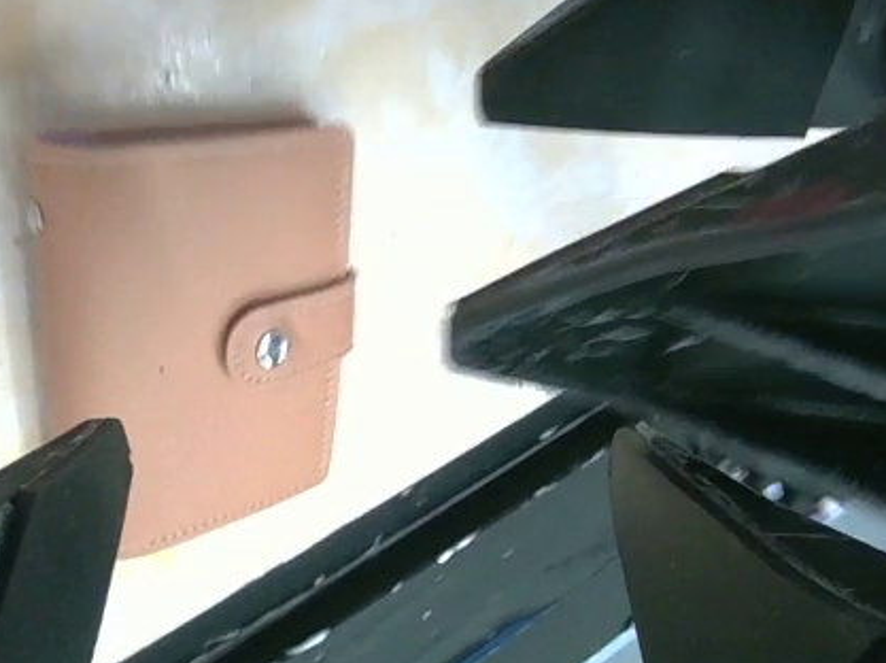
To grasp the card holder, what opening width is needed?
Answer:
Approx. 79mm
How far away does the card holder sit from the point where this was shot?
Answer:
Approx. 210mm
